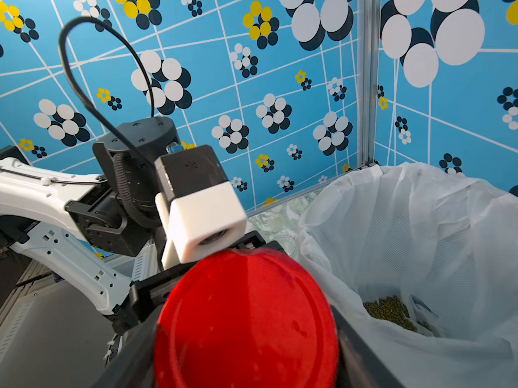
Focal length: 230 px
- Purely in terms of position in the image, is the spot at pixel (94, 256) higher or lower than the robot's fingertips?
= higher
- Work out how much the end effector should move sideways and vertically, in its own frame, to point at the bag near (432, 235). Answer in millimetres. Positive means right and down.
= 284, 126
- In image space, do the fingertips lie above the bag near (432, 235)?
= no
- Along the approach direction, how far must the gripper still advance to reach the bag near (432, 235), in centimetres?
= 21.7
